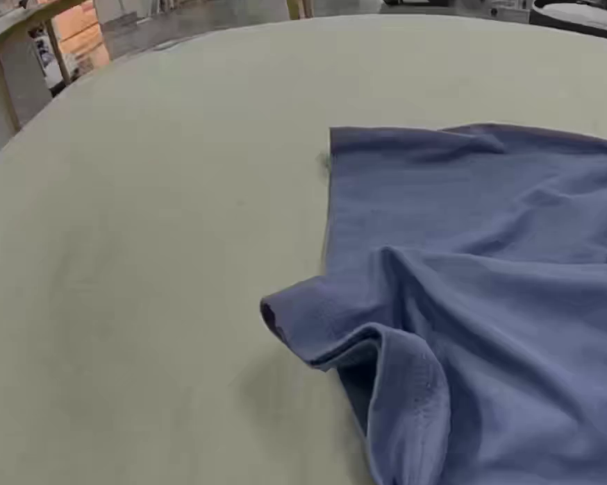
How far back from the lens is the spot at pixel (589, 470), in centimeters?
approximately 11.3 cm
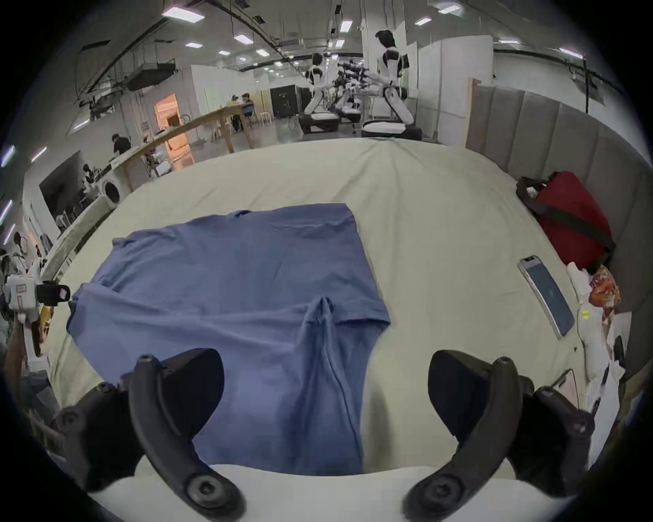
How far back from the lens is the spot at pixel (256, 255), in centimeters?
approximately 24.8 cm
